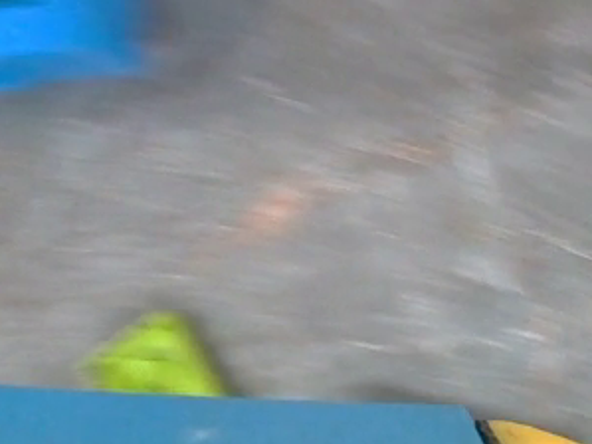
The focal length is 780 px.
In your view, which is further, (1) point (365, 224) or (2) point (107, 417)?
(1) point (365, 224)

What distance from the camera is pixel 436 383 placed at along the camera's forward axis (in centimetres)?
23.0

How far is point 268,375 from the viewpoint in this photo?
24.2cm

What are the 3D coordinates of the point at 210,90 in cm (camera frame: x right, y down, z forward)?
(-2.9, -4.4, 25.6)

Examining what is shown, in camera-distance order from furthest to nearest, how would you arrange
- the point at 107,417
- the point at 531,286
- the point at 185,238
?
the point at 185,238 → the point at 531,286 → the point at 107,417

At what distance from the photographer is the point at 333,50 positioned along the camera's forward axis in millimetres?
248

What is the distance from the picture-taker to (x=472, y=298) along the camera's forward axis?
23.1 cm

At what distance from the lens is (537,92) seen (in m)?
0.232

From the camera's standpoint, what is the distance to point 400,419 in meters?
0.086

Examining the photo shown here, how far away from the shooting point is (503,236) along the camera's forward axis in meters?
0.230

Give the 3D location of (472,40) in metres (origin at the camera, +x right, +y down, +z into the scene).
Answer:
(0.053, -0.055, 0.238)

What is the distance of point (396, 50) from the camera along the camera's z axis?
24.3cm

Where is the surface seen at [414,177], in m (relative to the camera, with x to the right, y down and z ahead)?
(0.035, -0.014, 0.238)

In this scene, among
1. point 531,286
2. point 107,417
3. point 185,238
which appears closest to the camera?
point 107,417

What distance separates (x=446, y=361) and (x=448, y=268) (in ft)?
0.087

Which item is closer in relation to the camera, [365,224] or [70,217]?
[365,224]

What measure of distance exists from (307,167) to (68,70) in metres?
0.081

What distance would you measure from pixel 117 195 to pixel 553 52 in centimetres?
14.4

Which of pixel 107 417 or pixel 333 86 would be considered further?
pixel 333 86

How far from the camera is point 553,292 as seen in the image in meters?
0.226

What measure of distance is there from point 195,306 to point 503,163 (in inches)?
4.10

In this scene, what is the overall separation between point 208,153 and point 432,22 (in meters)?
0.082

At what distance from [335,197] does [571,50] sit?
8.0 centimetres
